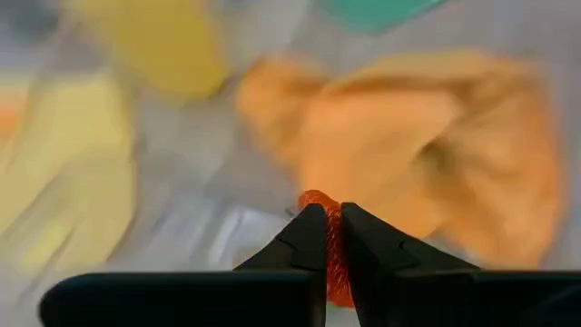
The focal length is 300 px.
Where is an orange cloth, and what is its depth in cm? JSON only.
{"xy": [418, 137], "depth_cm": 20.8}
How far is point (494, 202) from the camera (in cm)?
19.6
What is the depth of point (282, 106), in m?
0.21
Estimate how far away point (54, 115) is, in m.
0.23
